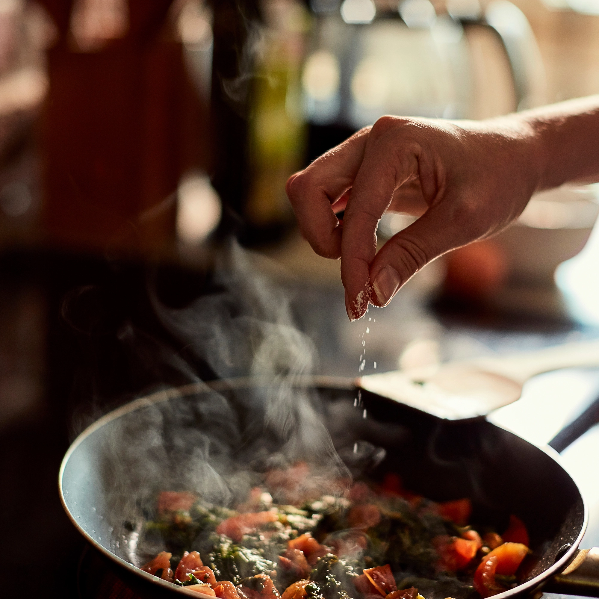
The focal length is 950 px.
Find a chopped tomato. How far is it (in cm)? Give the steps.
Pixel: (245, 524)
Opposite edges: (216, 532), (276, 515)
Span in the image = √((276 - 216)² + (532 - 515)²) = 62 px
Real span ≈ 2.9 cm
Distance = focal length × real span / span in the image = 950 × 2.9 / 62 = 44.4 cm
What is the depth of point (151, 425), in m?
0.465
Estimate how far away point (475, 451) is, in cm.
47.4
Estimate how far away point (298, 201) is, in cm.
42.1
